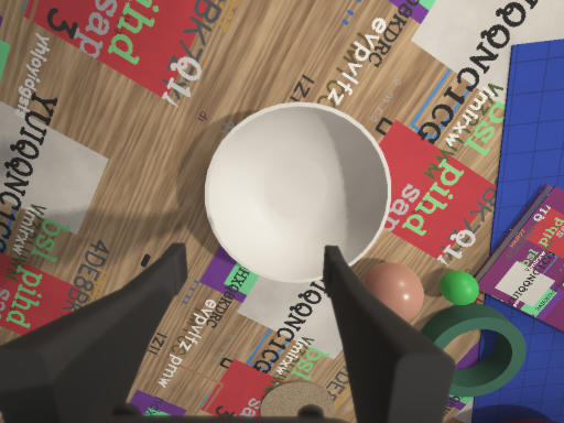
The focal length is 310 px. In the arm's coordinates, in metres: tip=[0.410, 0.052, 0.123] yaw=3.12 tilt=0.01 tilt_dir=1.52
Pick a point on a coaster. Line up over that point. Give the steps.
Coaster: at (294, 398)
Going straight down, the gripper lands at: (266, 190)
Error right in the image ≈ 0.035 m
Error up in the image ≈ -0.253 m
Image right, in the arm's axes = (cos(yaw), sin(yaw)) = (cos(3.12), sin(3.12)) = (-1.000, 0.022)
Image up, in the arm's axes = (-sin(yaw), cos(yaw)) = (-0.022, -1.000)
Move = error right × image right + error up × image up = 0.035 × (-1.000, 0.022) + (-0.253) × (-0.022, -1.000) = (-0.029, 0.254) m
Target = tip + move = (0.410, 0.052) + (-0.029, 0.254) = (0.381, 0.306) m
Distance to move = √((-0.029)² + 0.254²) = 0.256 m
Lined up already (within 0.02 m)? 0.256 ≥ 0.02, so no
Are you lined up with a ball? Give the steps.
Ball: at (396, 288)
Going straight down, the gripper lands at: (266, 190)
Error right in the image ≈ 0.116 m
Error up in the image ≈ -0.074 m
Image right, in the arm's axes = (cos(yaw), sin(yaw)) = (cos(3.12), sin(3.12)) = (-1.000, 0.022)
Image up, in the arm's axes = (-sin(yaw), cos(yaw)) = (-0.022, -1.000)
Move = error right × image right + error up × image up = 0.116 × (-1.000, 0.022) + (-0.074) × (-0.022, -1.000) = (-0.114, 0.077) m
Target = tip + move = (0.410, 0.052) + (-0.114, 0.077) = (0.296, 0.129) m
Distance to move = √((-0.114)² + 0.077²) = 0.138 m
Lined up (within 0.02 m)? 0.138 ≥ 0.02, so no
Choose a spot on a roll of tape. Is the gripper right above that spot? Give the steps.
Roll of tape: at (495, 362)
Going straight down, the gripper lands at: (266, 190)
Error right in the image ≈ 0.256 m
Error up in the image ≈ -0.189 m
Image right, in the arm's axes = (cos(yaw), sin(yaw)) = (cos(3.12), sin(3.12)) = (-1.000, 0.022)
Image up, in the arm's axes = (-sin(yaw), cos(yaw)) = (-0.022, -1.000)
Move = error right × image right + error up × image up = 0.256 × (-1.000, 0.022) + (-0.189) × (-0.022, -1.000) = (-0.252, 0.195) m
Target = tip + move = (0.410, 0.052) + (-0.252, 0.195) = (0.158, 0.247) m
Distance to move = √((-0.252)² + 0.195²) = 0.319 m
Lined up (within 0.02 m)? 0.319 ≥ 0.02, so no
